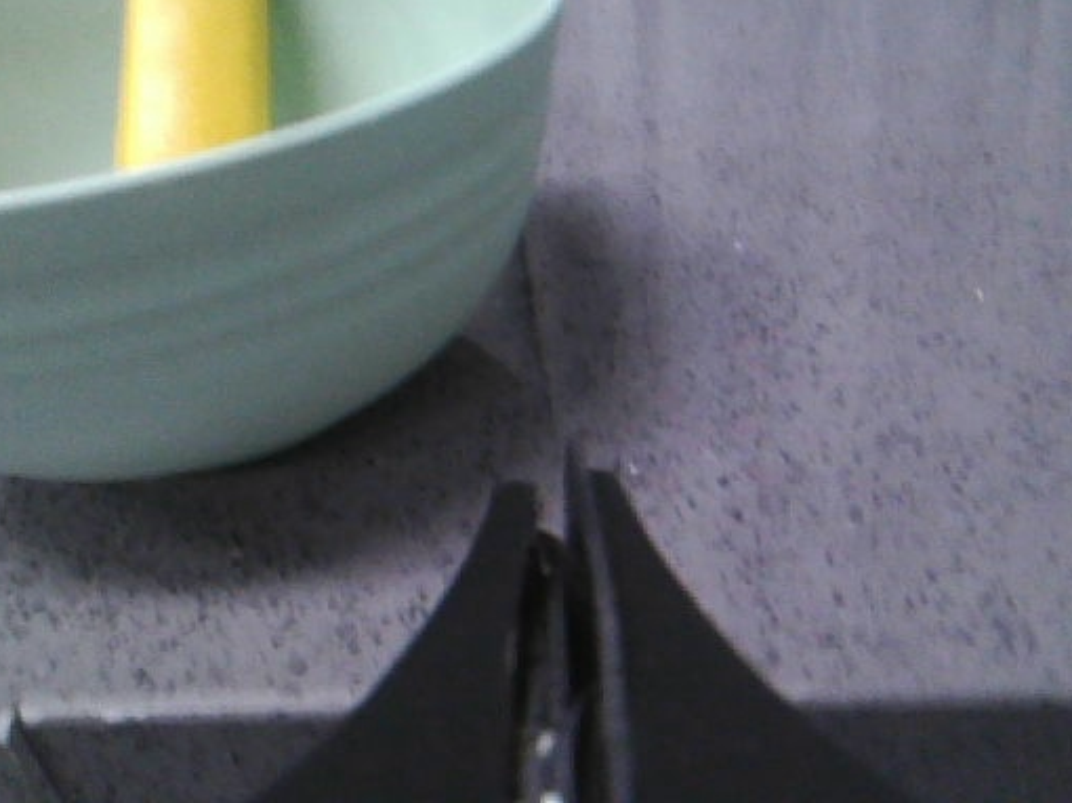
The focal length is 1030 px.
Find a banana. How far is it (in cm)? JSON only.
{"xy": [198, 34], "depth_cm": 28.3}
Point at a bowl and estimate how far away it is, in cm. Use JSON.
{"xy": [87, 320], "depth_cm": 17.7}
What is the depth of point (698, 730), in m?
0.068
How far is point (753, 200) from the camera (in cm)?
35.0
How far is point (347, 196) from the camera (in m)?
0.184
